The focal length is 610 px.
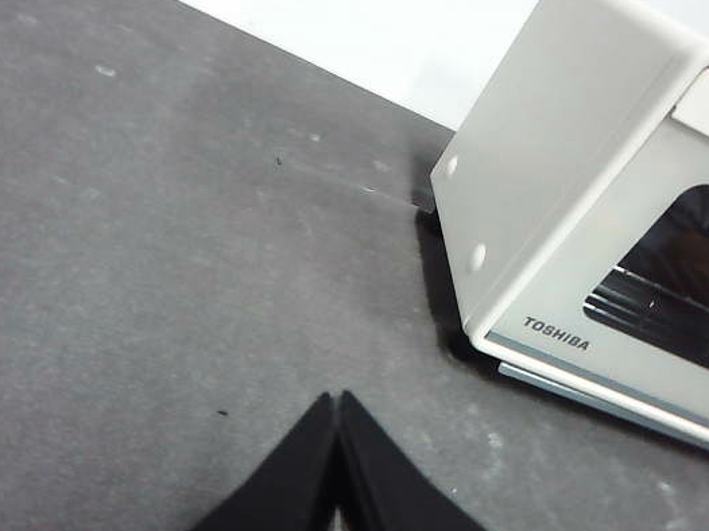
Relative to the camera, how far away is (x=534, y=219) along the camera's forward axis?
12.66 inches

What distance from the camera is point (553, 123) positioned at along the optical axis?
0.342m

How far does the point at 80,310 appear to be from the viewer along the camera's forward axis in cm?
26.9

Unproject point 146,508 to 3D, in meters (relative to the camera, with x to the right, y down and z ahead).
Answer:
(-0.073, 0.086, 0.215)

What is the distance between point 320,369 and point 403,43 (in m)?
0.474

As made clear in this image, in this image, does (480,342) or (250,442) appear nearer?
(250,442)

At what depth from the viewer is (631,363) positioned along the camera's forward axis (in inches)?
13.79

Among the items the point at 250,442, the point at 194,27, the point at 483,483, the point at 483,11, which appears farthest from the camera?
the point at 483,11

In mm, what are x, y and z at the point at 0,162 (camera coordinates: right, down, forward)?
(-187, -55, 320)

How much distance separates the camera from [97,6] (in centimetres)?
54.1

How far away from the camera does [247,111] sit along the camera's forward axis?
515 mm

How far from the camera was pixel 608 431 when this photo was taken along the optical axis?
0.390m

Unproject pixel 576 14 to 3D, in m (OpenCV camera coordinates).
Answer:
(0.132, -0.150, 0.368)

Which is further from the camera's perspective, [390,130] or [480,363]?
[390,130]

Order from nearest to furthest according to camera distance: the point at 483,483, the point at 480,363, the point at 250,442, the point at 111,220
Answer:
1. the point at 250,442
2. the point at 483,483
3. the point at 111,220
4. the point at 480,363

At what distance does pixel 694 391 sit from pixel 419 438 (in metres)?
0.173

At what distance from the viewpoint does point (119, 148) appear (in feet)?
1.254

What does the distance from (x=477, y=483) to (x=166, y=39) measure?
46.4 cm

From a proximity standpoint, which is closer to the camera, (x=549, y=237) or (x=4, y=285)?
(x=4, y=285)

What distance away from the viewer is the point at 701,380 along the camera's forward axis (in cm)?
35.7

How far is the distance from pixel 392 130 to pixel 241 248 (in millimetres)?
334

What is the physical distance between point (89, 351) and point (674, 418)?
0.328 m

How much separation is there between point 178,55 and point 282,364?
35.5 cm
